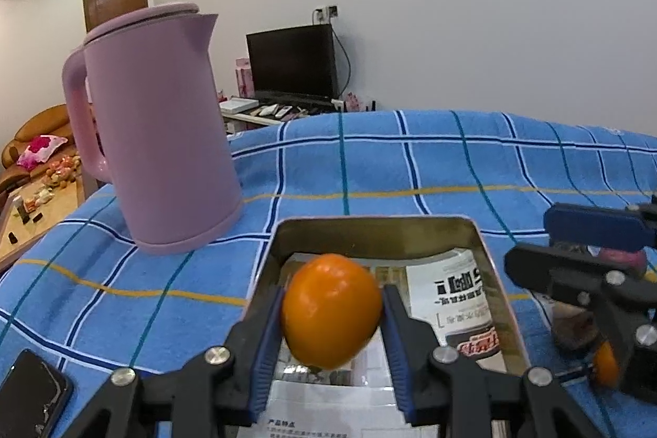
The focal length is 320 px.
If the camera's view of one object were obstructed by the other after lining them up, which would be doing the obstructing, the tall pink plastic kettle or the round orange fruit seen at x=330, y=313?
the round orange fruit
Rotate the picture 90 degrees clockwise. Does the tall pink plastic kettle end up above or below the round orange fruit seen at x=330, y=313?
above
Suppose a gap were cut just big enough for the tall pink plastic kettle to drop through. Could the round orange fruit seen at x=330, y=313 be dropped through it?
yes
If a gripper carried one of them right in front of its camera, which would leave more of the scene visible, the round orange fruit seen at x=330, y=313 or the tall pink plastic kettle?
the round orange fruit
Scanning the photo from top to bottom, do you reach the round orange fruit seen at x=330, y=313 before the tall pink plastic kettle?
no
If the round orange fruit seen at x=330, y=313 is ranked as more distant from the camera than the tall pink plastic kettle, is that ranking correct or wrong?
wrong
